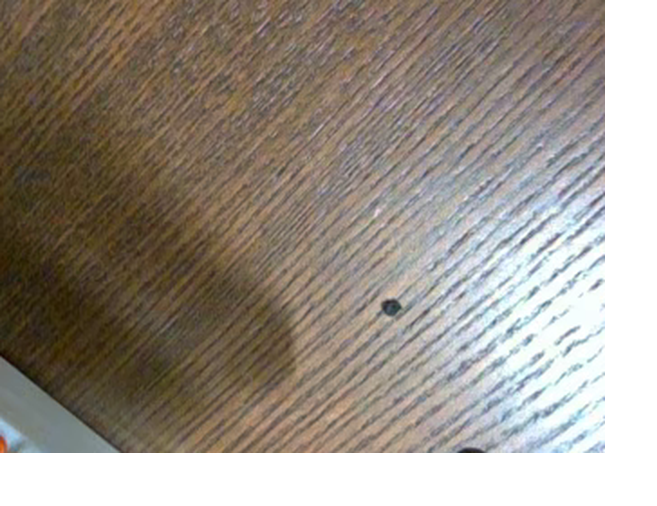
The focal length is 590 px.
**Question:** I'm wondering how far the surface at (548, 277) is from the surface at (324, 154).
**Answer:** 2.1 inches

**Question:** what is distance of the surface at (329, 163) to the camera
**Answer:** 4.6 inches

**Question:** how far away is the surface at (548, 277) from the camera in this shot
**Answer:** 5.2 inches

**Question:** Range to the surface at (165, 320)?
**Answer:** 4.6 inches

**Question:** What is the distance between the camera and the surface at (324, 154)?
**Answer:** 4.6 inches

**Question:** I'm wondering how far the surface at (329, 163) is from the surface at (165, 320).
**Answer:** 1.8 inches

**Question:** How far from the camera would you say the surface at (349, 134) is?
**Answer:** 4.6 inches

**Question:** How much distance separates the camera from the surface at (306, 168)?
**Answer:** 4.6 inches

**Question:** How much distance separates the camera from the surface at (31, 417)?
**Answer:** 4.0 inches

